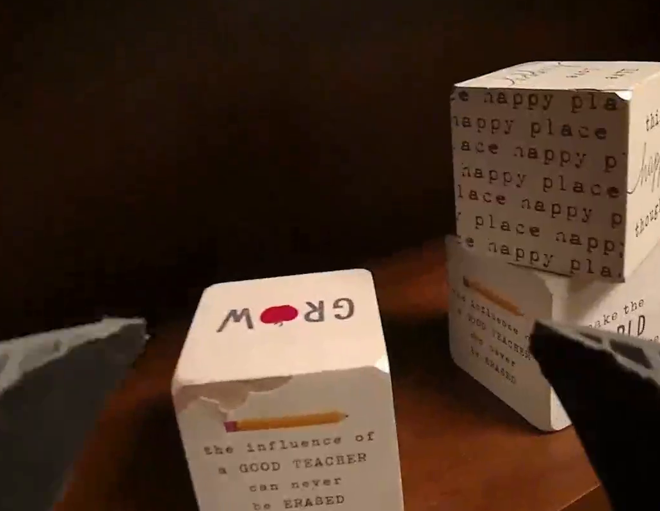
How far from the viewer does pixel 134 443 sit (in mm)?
305

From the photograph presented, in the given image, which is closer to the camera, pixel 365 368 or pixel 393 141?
pixel 365 368

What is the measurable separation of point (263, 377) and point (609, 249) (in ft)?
0.450

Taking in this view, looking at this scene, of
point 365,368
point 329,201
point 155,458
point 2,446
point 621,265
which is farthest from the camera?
point 329,201

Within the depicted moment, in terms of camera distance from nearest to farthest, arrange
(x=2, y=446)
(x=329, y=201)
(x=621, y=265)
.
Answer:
(x=2, y=446) < (x=621, y=265) < (x=329, y=201)

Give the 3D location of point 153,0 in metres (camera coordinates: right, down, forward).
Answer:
(-0.117, -0.166, 0.388)

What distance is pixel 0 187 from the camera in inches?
15.27

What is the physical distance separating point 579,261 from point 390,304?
6.83 inches

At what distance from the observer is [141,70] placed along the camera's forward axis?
1.313ft

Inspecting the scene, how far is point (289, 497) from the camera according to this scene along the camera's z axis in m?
0.234

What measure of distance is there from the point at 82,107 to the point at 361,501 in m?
0.298

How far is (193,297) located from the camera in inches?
17.77

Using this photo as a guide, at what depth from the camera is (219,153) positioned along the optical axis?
1.455 ft

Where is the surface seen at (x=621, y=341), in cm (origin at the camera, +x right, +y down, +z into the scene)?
(4.4, 1.4, 9.3)

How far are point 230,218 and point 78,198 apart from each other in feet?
0.357

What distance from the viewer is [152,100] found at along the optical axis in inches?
16.15

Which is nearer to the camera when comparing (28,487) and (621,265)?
(28,487)

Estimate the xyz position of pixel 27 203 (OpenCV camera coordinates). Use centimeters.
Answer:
(-19.9, -3.0, 39.8)

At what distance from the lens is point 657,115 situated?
0.235m

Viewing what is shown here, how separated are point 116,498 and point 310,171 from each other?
0.278 metres

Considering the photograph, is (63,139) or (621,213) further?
(63,139)

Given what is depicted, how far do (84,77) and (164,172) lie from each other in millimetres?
84

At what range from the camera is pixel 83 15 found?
1.224 ft
